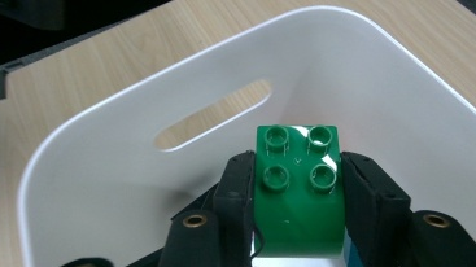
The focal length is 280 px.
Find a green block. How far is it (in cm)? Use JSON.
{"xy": [298, 195], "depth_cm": 9.2}
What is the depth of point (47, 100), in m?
0.32
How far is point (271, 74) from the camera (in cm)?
17.5
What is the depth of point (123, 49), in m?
0.34
